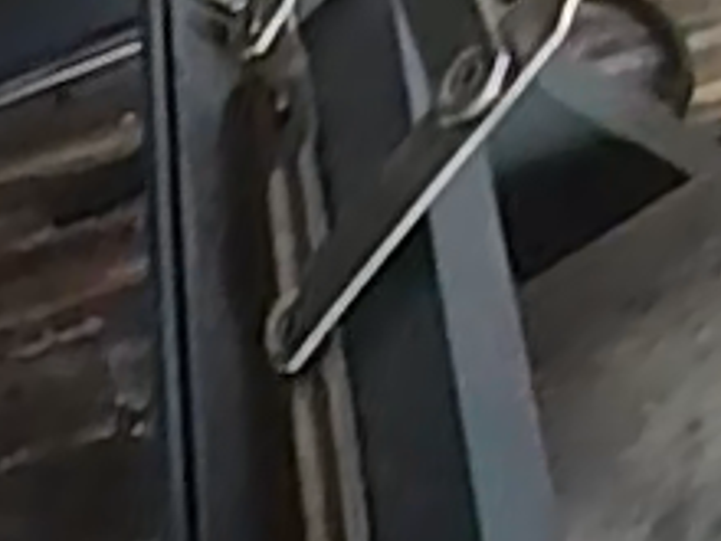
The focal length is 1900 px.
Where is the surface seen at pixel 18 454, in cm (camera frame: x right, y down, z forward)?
(-14.1, 7.6, 79.7)

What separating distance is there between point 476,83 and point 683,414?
0.07 m

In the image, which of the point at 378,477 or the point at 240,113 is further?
the point at 240,113

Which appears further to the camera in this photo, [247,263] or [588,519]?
[247,263]

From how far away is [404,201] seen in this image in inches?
12.33

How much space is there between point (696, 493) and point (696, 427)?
12mm

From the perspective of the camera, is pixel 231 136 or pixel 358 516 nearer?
pixel 358 516

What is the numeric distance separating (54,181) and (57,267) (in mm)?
45

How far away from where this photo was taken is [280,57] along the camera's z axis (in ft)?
1.24

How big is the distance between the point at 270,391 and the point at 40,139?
571mm

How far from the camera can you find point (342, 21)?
0.37m

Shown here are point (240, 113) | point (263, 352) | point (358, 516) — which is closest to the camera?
point (358, 516)

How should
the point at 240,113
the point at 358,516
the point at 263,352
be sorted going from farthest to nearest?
the point at 240,113 > the point at 263,352 > the point at 358,516

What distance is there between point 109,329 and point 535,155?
0.45m

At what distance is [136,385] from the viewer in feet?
2.63

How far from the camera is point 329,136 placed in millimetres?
351

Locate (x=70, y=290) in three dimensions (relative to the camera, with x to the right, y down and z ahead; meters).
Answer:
(-0.125, 0.009, 0.837)

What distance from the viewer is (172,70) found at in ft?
1.24

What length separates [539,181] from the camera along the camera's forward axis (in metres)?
0.40

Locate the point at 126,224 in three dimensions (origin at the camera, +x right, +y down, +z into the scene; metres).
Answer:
(-0.104, -0.020, 0.860)

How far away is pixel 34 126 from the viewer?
0.90 metres

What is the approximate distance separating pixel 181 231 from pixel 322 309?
5.6cm

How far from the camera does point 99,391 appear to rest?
0.80 metres
